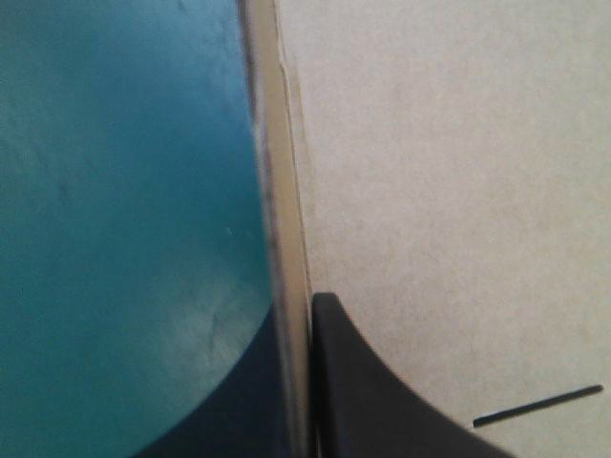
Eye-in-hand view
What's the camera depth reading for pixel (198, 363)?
220 mm
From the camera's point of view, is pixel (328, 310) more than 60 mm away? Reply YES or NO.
YES
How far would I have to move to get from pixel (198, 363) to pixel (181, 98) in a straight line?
121 mm
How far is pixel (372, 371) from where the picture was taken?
81 mm
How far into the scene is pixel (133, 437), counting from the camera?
224 mm
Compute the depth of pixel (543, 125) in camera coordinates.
205 mm
